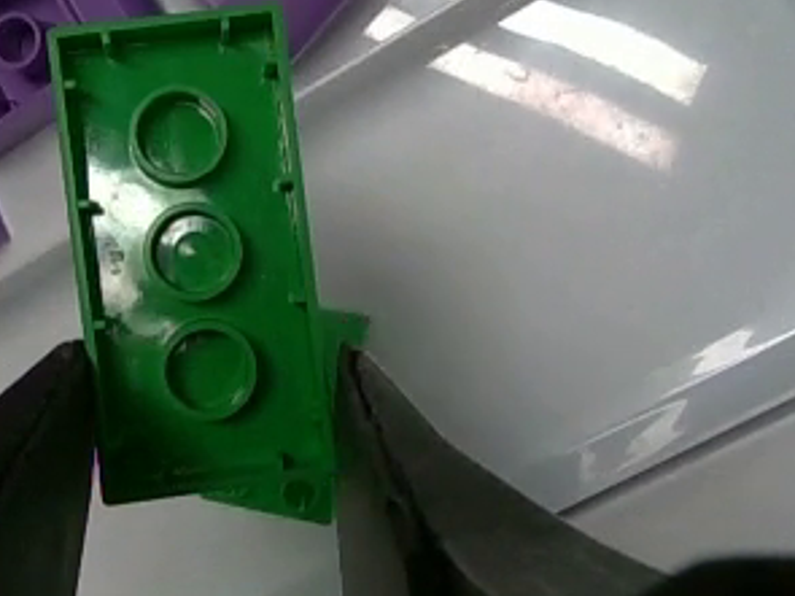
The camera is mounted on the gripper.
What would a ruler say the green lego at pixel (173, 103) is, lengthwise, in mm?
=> approximately 63 millimeters
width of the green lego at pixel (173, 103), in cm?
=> approximately 3.1 centimeters
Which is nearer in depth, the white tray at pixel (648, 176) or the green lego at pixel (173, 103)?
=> the green lego
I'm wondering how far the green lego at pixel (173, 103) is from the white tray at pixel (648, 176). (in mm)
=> approximately 144 millimeters
